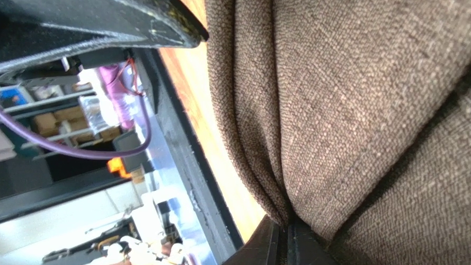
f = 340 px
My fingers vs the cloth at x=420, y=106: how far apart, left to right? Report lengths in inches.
1.1 inches to the right.

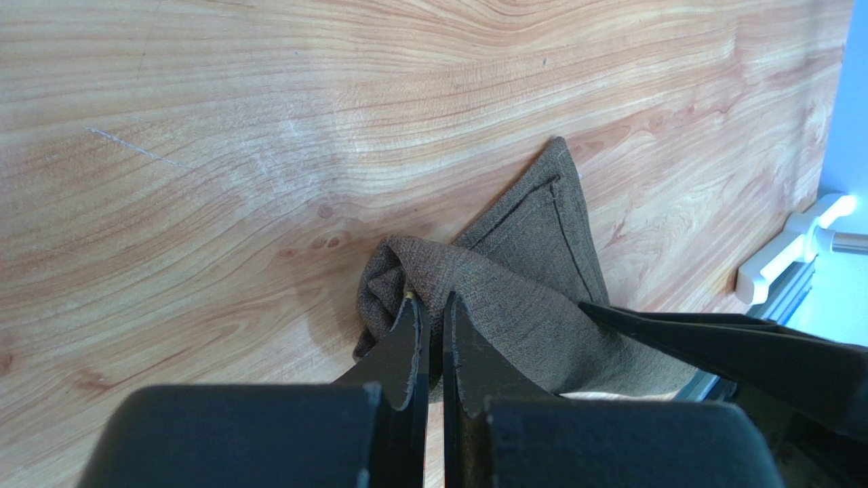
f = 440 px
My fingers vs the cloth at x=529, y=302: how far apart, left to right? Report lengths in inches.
1.5 inches to the right.

